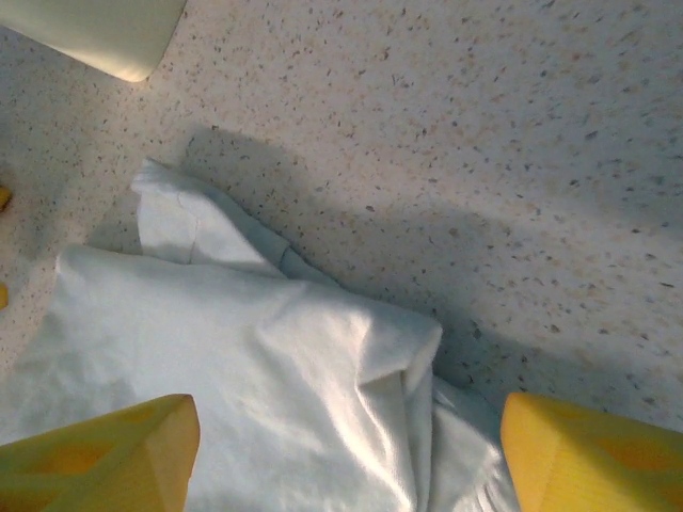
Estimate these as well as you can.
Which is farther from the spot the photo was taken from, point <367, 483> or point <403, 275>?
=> point <403, 275>
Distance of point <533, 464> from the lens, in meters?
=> approximately 0.079 m
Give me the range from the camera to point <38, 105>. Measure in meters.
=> approximately 0.321 m
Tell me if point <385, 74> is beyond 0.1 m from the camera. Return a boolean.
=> true
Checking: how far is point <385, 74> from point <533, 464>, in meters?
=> approximately 0.169 m
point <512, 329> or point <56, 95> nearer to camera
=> point <512, 329>
